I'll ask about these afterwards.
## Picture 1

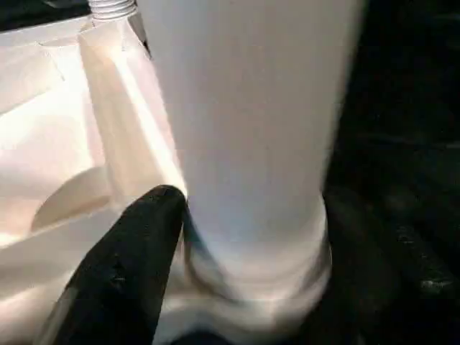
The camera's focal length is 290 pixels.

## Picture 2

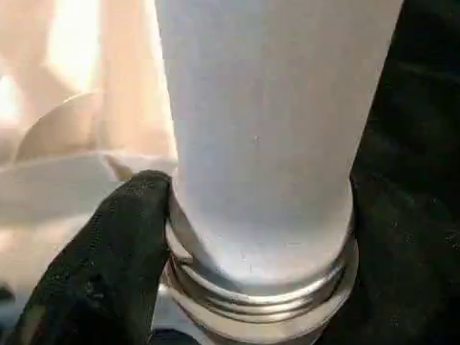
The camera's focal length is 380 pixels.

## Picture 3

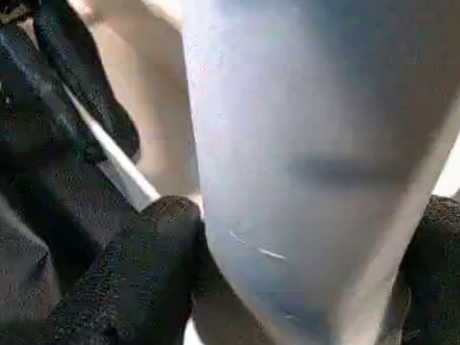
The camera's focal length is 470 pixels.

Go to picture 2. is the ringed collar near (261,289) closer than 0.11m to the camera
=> Yes
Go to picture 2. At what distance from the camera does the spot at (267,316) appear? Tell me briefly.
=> 0.092m or so.
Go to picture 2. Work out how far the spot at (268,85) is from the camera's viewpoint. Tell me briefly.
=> I'd estimate 0.060m.
